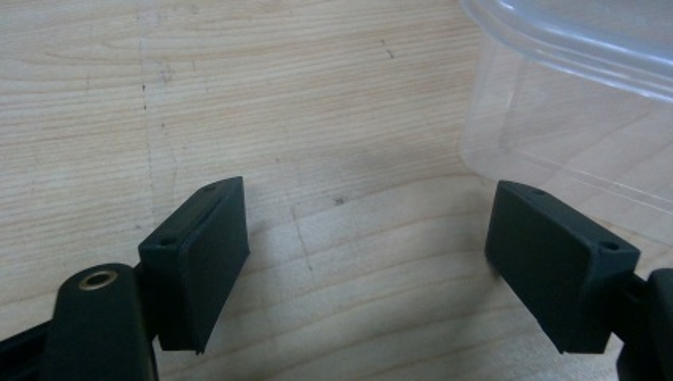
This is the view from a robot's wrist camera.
Okay, the surface at (61, 76) versus the surface at (451, 219): which one's closer to the camera?

the surface at (451, 219)

How far back from the lens is the surface at (478, 181)? No need to be exact.

0.12 metres

Depth estimate for the surface at (43, 172), please. No need to be exact.

0.12 metres

